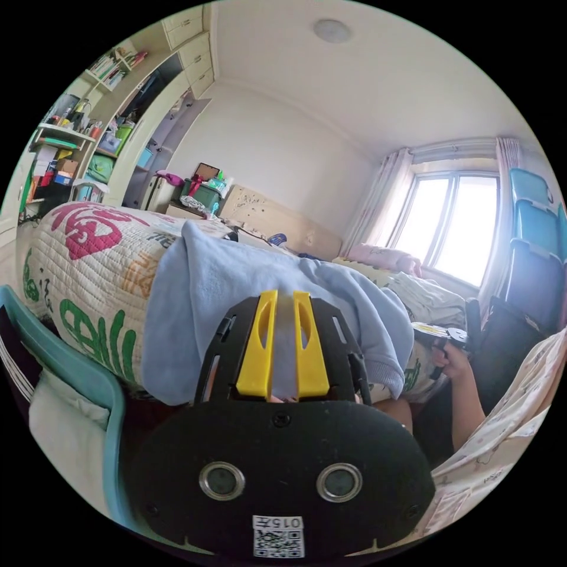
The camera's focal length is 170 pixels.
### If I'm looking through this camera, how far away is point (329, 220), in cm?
Point (329, 220) has a depth from the camera of 264.9 cm.

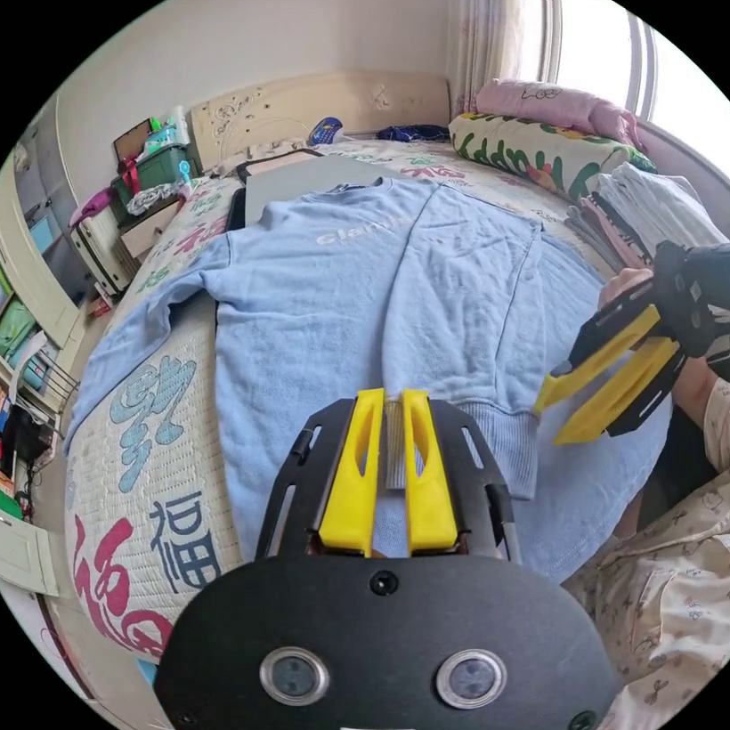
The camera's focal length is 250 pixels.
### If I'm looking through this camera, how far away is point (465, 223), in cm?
Point (465, 223) has a depth from the camera of 40.1 cm.

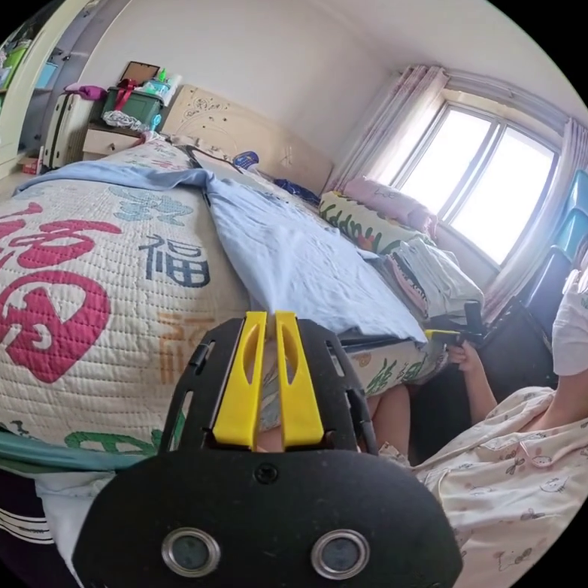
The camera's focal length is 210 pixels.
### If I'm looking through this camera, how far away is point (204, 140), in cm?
Point (204, 140) has a depth from the camera of 155.9 cm.

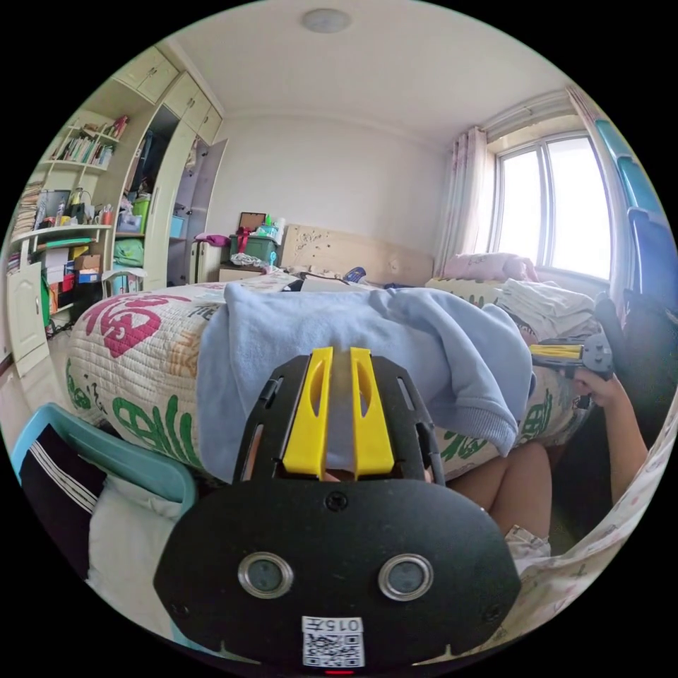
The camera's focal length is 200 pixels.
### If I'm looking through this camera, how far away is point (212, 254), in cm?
Point (212, 254) has a depth from the camera of 180.6 cm.

